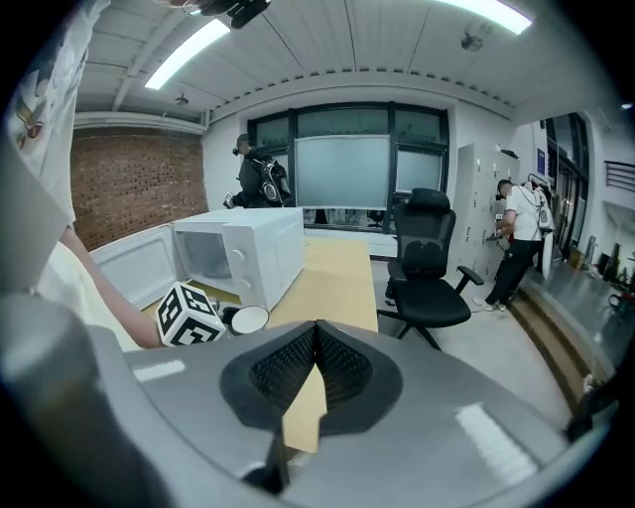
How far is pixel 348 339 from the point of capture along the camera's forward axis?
0.253ft

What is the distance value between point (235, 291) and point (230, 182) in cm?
284.7

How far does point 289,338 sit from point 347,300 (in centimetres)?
40.1

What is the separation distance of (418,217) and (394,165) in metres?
1.519

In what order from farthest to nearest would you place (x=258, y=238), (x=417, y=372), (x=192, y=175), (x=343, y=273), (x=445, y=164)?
(x=192, y=175), (x=445, y=164), (x=343, y=273), (x=258, y=238), (x=417, y=372)

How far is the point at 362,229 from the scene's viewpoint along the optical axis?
253.4 cm

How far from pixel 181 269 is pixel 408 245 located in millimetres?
1338

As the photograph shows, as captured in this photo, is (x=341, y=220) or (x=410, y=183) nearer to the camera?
(x=410, y=183)

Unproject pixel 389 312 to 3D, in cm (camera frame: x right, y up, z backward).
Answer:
(64.6, -56.4, -123.5)

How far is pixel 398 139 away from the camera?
1.833 metres

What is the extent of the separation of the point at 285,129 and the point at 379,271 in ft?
9.444

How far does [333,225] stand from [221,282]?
2.374 m

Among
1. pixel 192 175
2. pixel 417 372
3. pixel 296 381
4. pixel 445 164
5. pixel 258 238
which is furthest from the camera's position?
pixel 192 175

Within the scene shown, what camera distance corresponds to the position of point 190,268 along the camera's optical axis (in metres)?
0.492

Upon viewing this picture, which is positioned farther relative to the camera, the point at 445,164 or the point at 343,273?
the point at 445,164

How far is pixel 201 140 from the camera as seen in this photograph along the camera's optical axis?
222.2 centimetres

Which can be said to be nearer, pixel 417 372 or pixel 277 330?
pixel 417 372

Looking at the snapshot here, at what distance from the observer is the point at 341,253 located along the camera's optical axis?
782mm

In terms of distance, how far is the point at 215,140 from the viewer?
2.215 m

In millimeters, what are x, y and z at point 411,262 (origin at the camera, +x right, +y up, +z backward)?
(700, -93, -1025)

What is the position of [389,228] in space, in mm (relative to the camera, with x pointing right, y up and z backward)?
(1209, 367, -2401)

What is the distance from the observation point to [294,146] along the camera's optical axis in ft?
7.478

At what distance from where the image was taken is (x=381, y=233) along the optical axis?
8.000 feet
